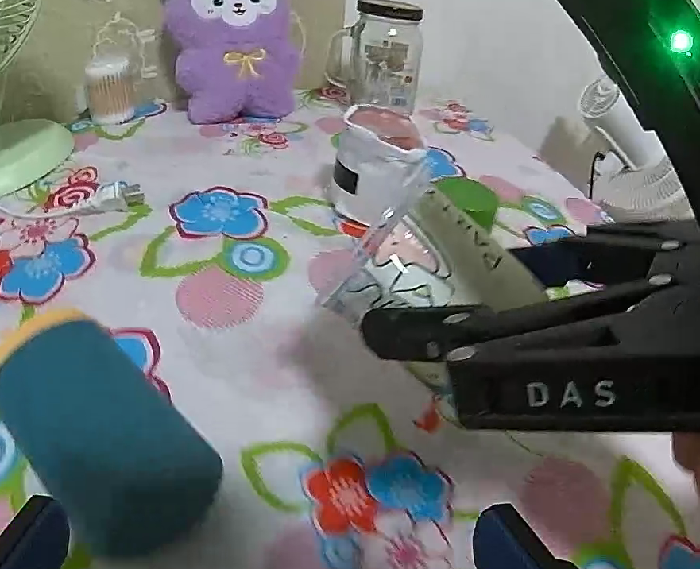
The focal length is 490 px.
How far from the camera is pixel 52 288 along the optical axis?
0.280 meters

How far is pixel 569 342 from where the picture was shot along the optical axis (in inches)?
4.37

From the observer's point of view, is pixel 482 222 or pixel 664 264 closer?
pixel 664 264

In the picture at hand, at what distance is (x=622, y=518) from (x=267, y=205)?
0.325 meters

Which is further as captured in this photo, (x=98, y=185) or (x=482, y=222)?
(x=98, y=185)

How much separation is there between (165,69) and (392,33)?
0.271 metres

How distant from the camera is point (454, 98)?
0.738 meters

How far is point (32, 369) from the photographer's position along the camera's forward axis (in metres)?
0.166

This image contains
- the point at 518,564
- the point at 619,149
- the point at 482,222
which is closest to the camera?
the point at 518,564

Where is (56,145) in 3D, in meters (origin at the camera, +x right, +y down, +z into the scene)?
(-0.290, -0.155, 0.422)

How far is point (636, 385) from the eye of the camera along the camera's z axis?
0.089 m

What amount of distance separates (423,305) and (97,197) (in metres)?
0.288

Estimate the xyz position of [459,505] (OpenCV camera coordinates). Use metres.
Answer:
(0.054, 0.100, 0.208)

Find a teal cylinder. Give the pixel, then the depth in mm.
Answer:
(95, 433), 153 mm

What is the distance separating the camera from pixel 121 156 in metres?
0.428

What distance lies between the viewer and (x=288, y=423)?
22.9 cm

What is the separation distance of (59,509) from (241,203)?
310 mm

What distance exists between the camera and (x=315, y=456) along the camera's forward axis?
21.7 centimetres
